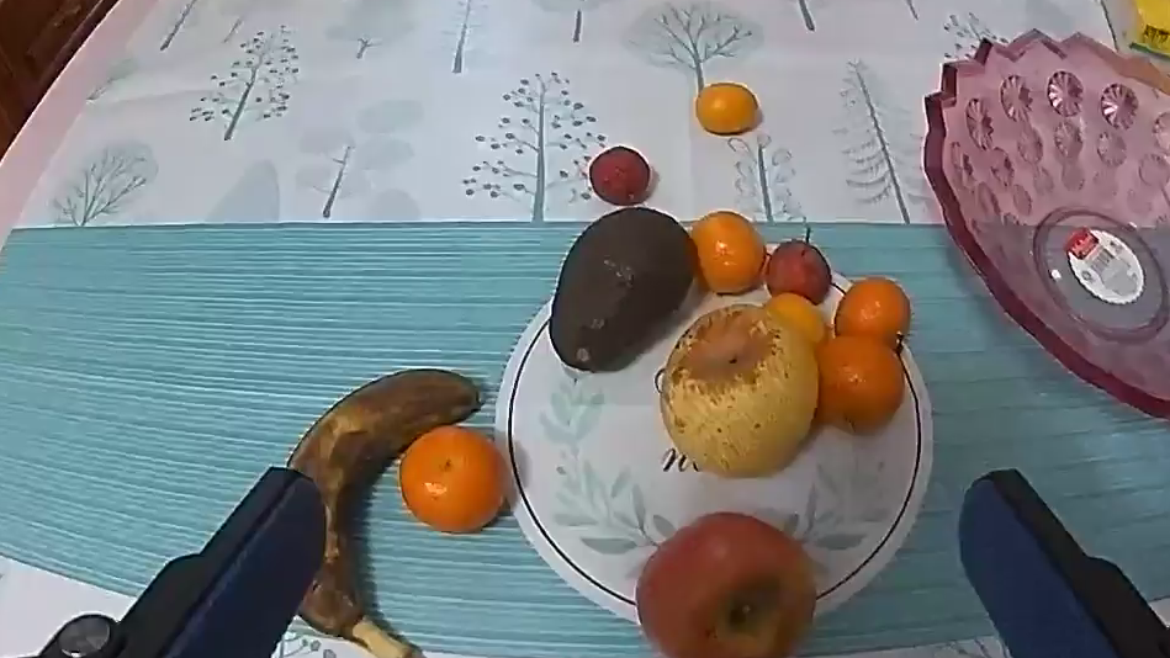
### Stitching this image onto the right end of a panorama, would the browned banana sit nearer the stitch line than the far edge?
yes

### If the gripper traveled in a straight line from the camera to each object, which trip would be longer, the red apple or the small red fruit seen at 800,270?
the small red fruit

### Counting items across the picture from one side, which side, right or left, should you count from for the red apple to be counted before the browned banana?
right

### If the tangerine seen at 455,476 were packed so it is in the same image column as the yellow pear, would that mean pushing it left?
no

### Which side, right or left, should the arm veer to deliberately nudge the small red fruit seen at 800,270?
right

